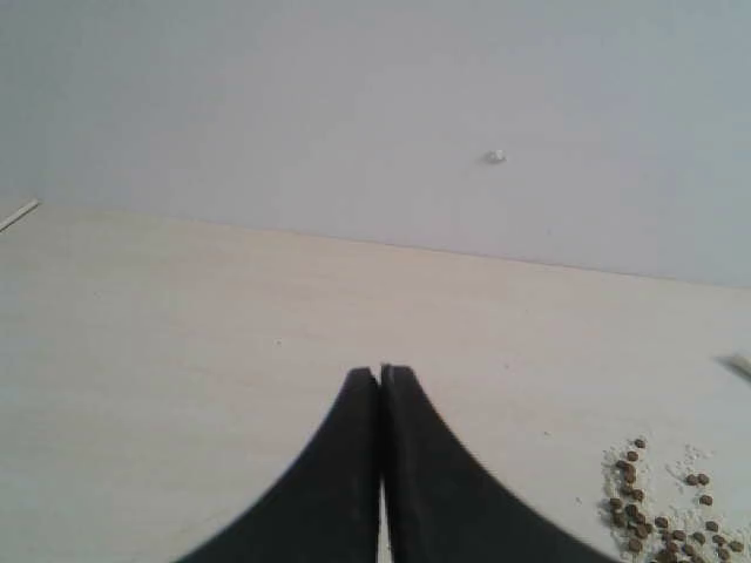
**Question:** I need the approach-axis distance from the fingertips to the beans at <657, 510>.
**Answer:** around 20.4 centimetres

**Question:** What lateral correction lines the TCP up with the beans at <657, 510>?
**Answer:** right: 18.8 centimetres

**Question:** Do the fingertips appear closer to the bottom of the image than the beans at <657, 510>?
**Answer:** no

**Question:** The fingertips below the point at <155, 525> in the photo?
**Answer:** no

